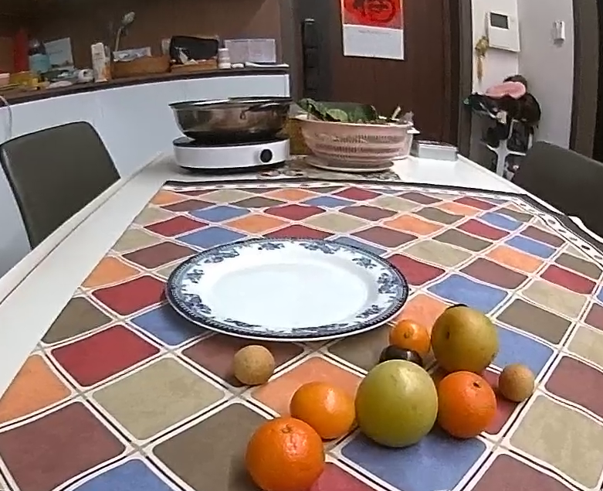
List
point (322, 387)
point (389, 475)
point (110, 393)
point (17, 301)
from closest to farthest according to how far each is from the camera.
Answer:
1. point (389, 475)
2. point (322, 387)
3. point (110, 393)
4. point (17, 301)

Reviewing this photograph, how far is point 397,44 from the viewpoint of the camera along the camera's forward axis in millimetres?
2428

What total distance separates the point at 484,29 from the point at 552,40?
0.415m

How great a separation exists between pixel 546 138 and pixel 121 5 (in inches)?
83.86

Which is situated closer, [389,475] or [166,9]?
[389,475]

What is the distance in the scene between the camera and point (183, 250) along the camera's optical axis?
54.0 cm

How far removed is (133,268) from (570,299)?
47.6 centimetres

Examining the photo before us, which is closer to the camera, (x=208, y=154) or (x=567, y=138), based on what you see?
(x=208, y=154)

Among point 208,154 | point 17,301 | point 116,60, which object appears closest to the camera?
point 17,301

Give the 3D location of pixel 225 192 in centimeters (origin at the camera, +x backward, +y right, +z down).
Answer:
(-79.8, -12.6, -9.2)

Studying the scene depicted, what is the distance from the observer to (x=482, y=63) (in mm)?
2307

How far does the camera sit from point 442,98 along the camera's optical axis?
8.315 feet

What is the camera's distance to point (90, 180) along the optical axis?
3.394ft

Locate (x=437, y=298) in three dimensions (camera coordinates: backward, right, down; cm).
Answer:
(-43.7, 12.9, 4.5)

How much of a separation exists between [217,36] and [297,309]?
2124 mm

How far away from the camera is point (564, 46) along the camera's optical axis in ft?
6.023

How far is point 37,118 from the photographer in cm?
141.7

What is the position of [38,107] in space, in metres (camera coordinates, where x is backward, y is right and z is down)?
(-1.434, -0.873, -0.533)

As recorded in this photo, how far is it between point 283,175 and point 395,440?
0.746 metres

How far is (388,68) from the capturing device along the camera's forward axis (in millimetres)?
2473

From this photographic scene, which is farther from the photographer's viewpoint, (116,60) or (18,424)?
(116,60)

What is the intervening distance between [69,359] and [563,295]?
493 millimetres

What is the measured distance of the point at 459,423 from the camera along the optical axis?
250 millimetres
